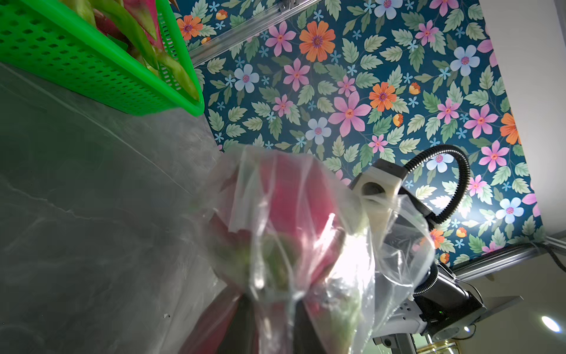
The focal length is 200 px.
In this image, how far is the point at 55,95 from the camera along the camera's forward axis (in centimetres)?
20.2

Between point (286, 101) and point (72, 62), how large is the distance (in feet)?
1.945

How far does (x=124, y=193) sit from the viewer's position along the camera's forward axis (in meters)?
0.242

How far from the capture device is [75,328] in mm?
151

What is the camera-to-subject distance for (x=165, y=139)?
378 mm

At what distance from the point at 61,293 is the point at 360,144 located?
75.4 cm

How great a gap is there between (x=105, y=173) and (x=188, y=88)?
0.170 metres

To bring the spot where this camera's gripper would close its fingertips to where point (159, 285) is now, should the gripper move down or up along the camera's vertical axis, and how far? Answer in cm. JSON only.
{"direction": "down", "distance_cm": 7.1}

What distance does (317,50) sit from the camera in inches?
26.41

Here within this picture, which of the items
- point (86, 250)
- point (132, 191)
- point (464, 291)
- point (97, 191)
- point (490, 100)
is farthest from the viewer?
point (490, 100)

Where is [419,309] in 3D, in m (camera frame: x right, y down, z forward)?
(0.304, 0.255, 0.409)

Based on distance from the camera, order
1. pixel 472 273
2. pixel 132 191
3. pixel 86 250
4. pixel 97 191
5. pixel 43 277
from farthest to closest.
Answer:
1. pixel 472 273
2. pixel 132 191
3. pixel 97 191
4. pixel 86 250
5. pixel 43 277

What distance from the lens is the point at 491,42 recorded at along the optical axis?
25.40 inches

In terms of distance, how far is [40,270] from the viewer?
0.473ft

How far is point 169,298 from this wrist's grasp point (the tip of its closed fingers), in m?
0.221

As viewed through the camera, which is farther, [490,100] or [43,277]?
[490,100]

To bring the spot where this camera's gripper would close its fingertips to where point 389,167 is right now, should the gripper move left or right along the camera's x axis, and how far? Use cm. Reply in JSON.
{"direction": "right", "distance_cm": 10.3}

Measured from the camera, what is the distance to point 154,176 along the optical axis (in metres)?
0.307

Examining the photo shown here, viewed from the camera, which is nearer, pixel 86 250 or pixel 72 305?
pixel 72 305

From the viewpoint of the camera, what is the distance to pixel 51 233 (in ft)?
0.518

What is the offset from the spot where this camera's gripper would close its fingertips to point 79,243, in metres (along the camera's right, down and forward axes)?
(-0.173, 0.004, 0.079)

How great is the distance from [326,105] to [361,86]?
132mm

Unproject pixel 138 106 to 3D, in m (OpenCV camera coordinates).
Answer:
(-0.184, -0.091, 0.268)

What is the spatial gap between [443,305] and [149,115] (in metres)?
0.642

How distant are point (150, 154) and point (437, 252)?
3.196 feet

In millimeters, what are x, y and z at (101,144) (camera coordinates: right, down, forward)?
(-204, -38, 234)
